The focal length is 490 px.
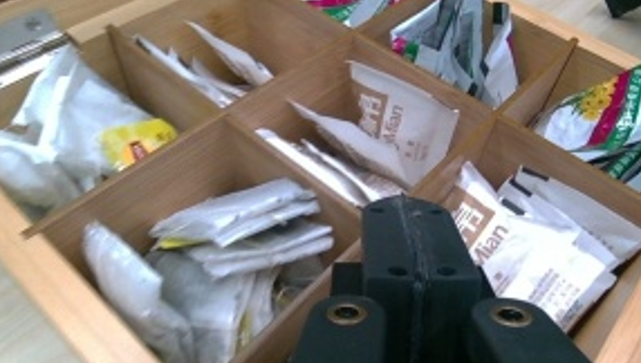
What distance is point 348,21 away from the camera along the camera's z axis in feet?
0.797

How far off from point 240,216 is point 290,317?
0.101 ft

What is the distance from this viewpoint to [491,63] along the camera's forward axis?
0.210 m

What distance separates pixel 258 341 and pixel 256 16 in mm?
176

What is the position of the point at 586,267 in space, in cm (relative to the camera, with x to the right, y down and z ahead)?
(9.6, 3.1, 16.7)

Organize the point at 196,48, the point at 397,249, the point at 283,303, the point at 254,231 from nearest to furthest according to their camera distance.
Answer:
1. the point at 397,249
2. the point at 254,231
3. the point at 283,303
4. the point at 196,48

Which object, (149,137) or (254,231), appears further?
(149,137)

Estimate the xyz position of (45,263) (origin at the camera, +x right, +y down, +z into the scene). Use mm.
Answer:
(-74, 22, 136)

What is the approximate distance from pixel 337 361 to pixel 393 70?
15.7 cm

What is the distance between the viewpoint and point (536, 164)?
0.174 metres

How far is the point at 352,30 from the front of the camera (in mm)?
208

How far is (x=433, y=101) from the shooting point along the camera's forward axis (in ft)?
0.612

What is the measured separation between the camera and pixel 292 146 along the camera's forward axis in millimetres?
190

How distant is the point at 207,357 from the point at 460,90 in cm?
12.9

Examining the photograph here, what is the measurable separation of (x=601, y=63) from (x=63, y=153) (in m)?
0.215

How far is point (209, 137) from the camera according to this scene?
17.5 cm

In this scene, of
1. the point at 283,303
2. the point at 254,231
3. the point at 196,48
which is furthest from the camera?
the point at 196,48

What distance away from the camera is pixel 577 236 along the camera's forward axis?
0.169m

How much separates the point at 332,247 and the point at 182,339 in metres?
0.053

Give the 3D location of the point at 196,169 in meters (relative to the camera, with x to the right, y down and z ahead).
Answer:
(-0.044, -0.004, 0.178)

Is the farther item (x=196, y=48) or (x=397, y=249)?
(x=196, y=48)

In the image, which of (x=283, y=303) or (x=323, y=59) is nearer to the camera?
(x=283, y=303)

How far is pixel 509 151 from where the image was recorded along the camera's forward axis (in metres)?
0.179
